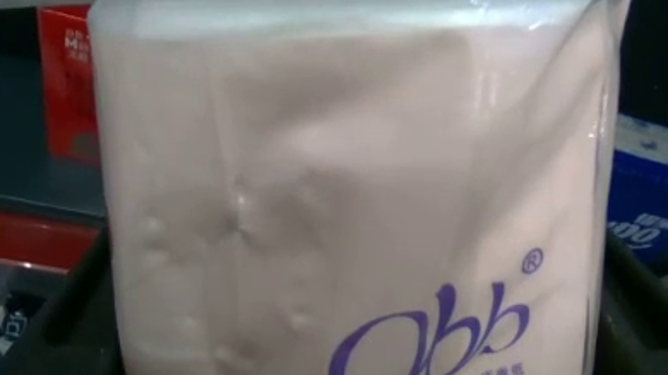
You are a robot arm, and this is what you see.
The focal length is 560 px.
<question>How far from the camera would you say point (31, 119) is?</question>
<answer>The camera is separated from point (31, 119) by 408 millimeters.</answer>
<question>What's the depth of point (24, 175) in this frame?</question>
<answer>Point (24, 175) is at a depth of 378 millimeters.</answer>
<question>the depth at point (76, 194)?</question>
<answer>Point (76, 194) has a depth from the camera of 382 millimeters.</answer>
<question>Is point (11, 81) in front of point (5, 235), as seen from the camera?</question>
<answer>no</answer>
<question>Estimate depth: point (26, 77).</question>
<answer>Seen from the camera, point (26, 77) lies at a depth of 431 millimeters.</answer>
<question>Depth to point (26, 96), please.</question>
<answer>The distance from the camera to point (26, 96) is 419 millimeters.</answer>
